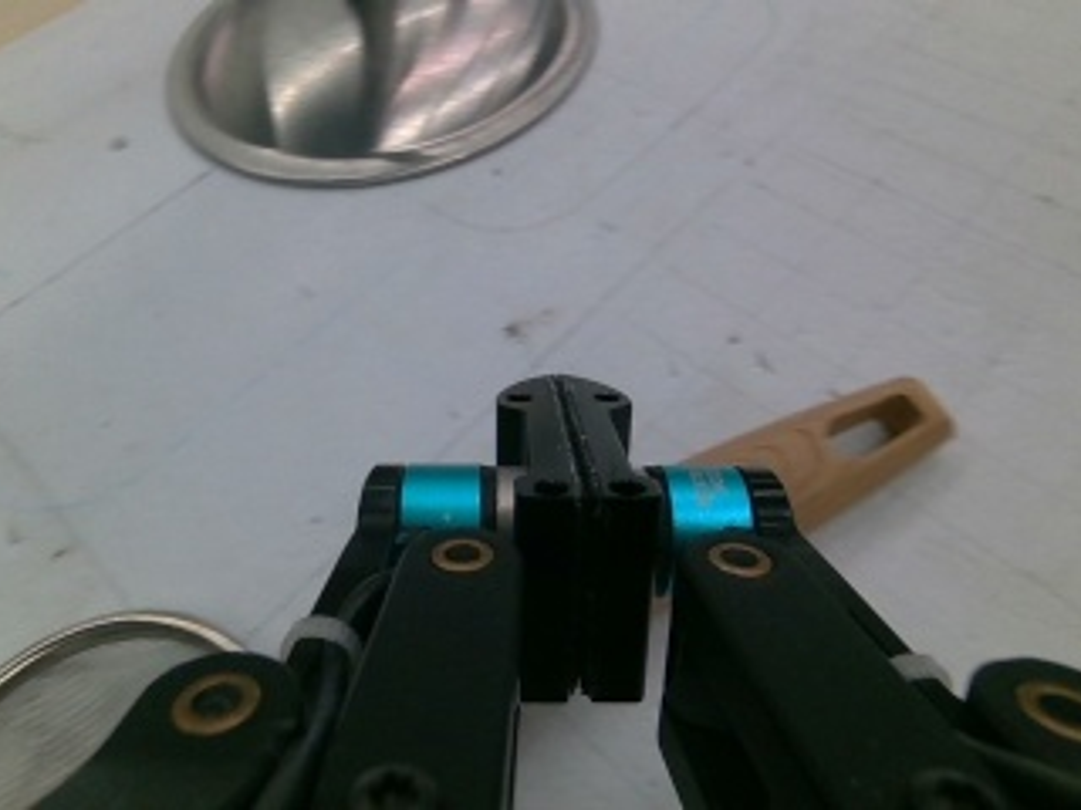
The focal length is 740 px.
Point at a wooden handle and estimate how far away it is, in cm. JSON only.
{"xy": [836, 447], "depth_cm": 15.0}
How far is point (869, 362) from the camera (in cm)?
16.7
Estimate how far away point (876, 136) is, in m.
0.206
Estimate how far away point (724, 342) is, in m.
0.174
